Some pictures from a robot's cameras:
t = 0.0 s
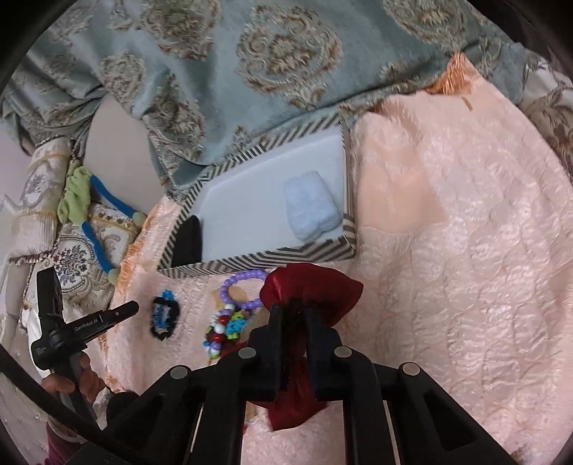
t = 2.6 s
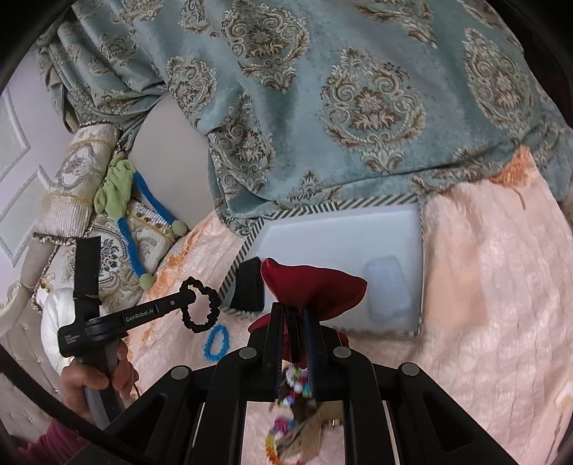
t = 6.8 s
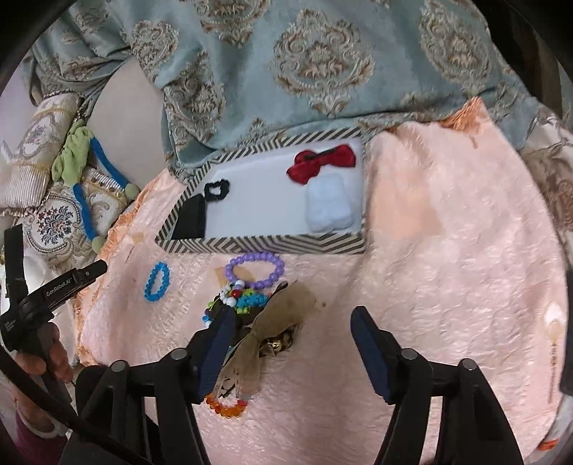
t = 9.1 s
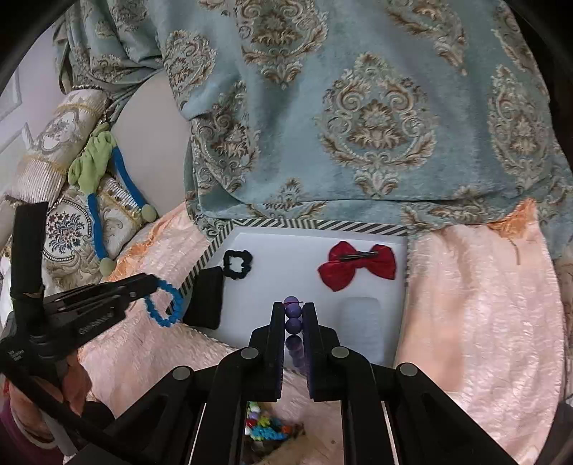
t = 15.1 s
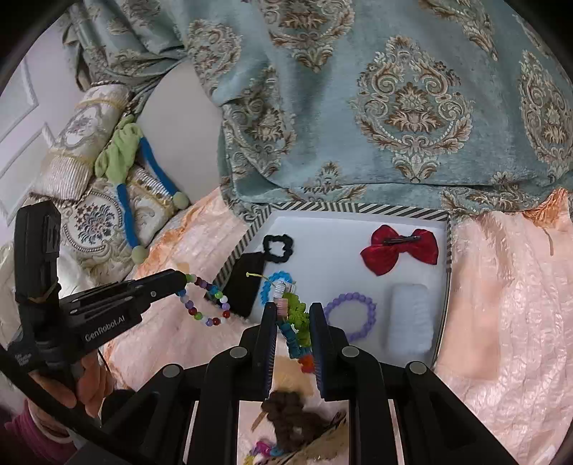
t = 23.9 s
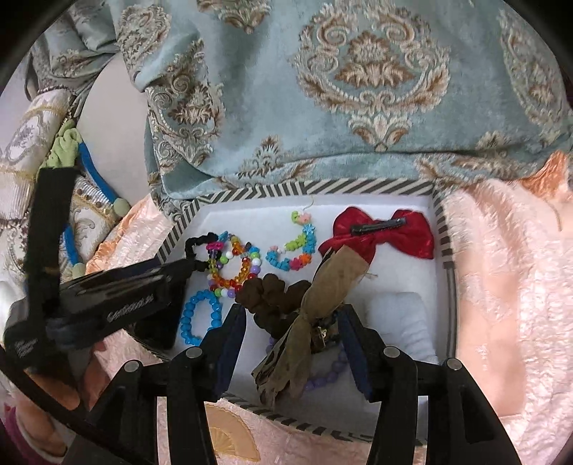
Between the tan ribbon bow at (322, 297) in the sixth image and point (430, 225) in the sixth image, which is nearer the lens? The tan ribbon bow at (322, 297) in the sixth image
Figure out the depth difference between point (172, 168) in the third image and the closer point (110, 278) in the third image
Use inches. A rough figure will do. Approximately 4in
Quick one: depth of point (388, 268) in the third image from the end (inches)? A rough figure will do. Approximately 11in
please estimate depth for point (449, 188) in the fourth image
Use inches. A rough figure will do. Approximately 11in
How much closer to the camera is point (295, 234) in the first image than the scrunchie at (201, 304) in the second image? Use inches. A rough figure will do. 8in
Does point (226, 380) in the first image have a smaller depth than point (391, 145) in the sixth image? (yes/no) Yes
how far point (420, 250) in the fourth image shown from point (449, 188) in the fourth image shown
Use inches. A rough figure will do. Approximately 5in
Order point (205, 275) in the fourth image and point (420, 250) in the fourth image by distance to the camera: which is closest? Point (420, 250) in the fourth image
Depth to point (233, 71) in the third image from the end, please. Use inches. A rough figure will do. Approximately 14in
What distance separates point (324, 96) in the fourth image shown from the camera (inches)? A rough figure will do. Approximately 12in
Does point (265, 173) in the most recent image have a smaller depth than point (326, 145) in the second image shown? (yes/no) Yes
